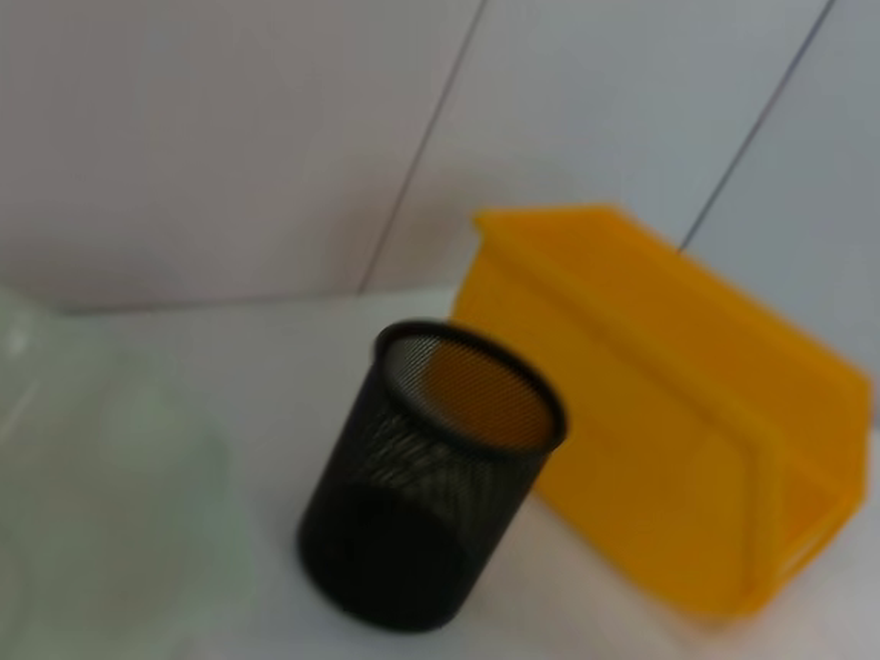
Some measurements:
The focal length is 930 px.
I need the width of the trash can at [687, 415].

approximately 25.9 centimeters

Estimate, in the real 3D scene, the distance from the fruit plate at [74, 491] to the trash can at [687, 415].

approximately 29.0 centimeters

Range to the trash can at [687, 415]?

approximately 47.4 centimeters

